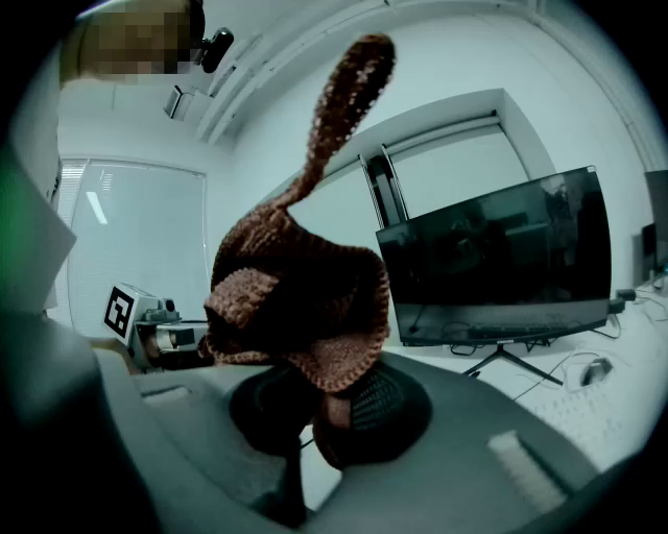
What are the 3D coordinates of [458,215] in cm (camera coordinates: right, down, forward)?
(28.8, -11.7, 30.2)

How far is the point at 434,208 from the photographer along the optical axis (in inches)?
27.15

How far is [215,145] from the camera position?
4.119 feet

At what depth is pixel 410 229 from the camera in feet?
1.283

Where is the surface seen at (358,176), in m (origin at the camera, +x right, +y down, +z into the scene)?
(0.138, -0.521, 0.843)

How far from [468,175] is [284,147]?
1165 mm

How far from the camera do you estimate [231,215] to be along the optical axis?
4.510 feet

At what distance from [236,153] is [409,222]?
198.6cm

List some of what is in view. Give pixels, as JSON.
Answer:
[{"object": "cloth", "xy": [302, 298]}]

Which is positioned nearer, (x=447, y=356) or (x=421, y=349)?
(x=447, y=356)

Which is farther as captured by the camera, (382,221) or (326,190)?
(326,190)

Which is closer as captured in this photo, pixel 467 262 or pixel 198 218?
pixel 467 262

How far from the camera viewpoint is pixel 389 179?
2.781 ft

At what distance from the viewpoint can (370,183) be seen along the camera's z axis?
0.819 m

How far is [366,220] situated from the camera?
2.759 ft

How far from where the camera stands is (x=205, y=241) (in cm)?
117.3

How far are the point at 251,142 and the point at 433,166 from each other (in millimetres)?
1613

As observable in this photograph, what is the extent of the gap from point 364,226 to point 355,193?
21.0cm
